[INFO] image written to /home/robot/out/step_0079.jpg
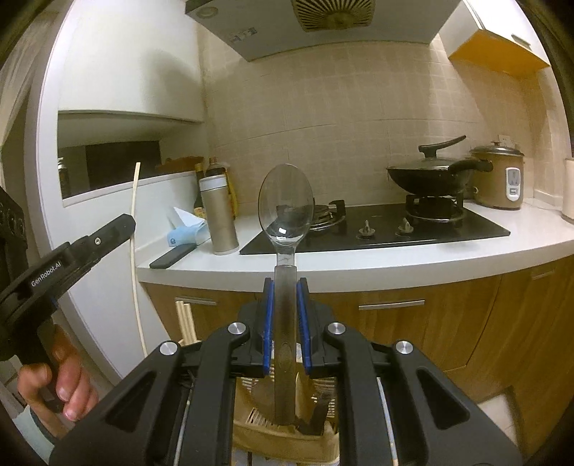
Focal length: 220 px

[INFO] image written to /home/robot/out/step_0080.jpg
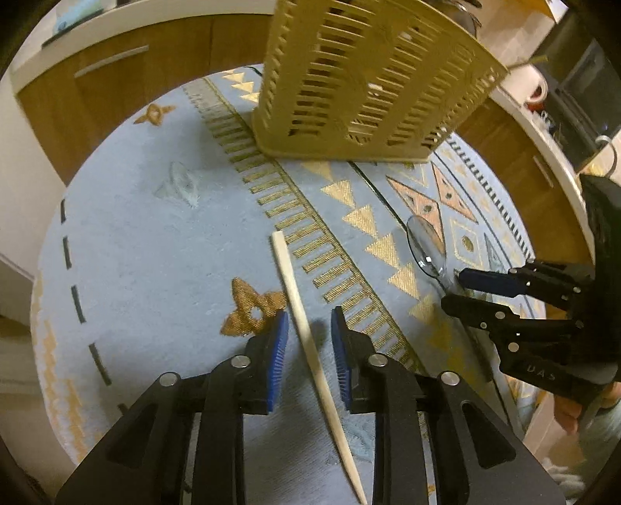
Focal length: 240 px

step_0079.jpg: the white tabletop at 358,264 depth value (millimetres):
399
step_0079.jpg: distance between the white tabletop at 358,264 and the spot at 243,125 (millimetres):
840
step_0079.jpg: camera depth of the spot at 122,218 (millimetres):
146
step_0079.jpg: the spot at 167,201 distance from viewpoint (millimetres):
725
